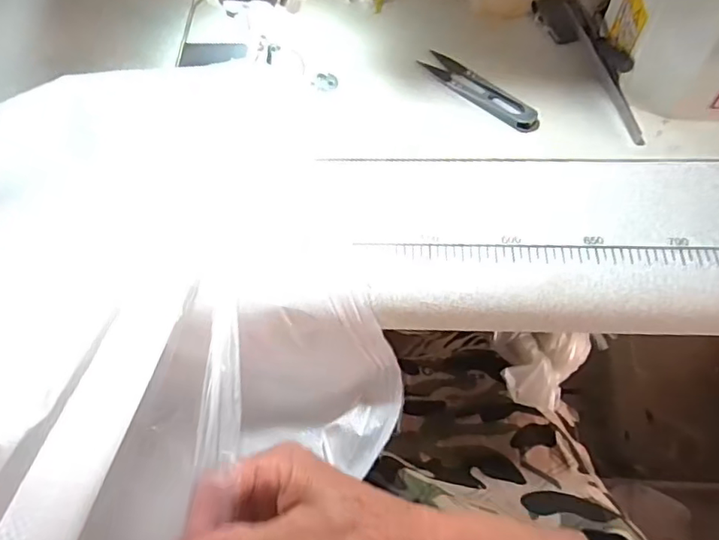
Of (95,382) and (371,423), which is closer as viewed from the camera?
(95,382)

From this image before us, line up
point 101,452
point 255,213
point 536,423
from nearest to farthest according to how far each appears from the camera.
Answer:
point 101,452 < point 255,213 < point 536,423

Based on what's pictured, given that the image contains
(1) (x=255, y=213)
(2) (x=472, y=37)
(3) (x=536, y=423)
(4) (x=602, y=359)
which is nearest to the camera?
(1) (x=255, y=213)

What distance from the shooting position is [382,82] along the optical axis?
0.406 meters

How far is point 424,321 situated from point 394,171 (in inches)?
4.03

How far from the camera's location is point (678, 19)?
32.8cm

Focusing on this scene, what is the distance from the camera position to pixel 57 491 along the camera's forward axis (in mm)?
231

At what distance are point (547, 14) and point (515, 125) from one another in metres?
0.115

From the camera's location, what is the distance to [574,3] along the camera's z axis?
16.64 inches

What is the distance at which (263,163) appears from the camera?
36.1 centimetres

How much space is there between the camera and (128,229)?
0.305 metres

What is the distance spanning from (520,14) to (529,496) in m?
0.372

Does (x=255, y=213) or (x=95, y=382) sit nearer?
(x=95, y=382)

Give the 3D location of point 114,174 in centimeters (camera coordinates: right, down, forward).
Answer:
(-13.7, -5.3, 31.3)

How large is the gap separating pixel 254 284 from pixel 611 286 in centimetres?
20.9

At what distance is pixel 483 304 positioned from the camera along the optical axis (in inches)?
13.04

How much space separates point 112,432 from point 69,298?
7.1cm

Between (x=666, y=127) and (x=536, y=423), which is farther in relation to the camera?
(x=536, y=423)

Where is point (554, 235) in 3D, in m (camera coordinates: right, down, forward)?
(0.118, -0.021, 0.340)

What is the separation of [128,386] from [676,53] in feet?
1.198

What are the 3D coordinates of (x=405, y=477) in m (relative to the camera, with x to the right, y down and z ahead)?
(0.034, 0.156, 0.421)

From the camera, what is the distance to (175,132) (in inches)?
13.54

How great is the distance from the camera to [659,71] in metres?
0.355
